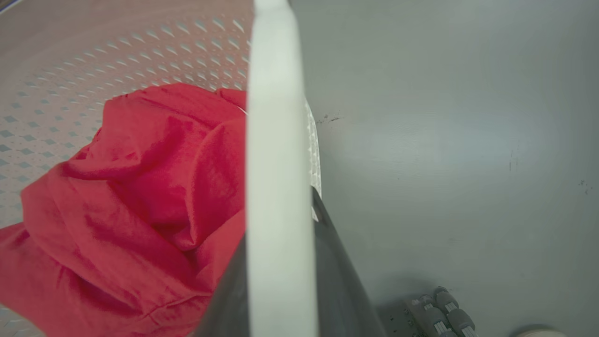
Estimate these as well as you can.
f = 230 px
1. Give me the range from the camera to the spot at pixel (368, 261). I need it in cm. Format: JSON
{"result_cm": 34.1}
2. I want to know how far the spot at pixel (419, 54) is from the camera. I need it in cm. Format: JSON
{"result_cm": 32.5}
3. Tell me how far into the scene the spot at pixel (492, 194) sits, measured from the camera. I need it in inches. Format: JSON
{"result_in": 11.5}
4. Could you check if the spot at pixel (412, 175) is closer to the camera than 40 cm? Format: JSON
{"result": true}
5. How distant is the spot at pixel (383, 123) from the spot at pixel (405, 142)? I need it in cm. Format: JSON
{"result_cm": 4.0}
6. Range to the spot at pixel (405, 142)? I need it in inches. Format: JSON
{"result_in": 12.6}
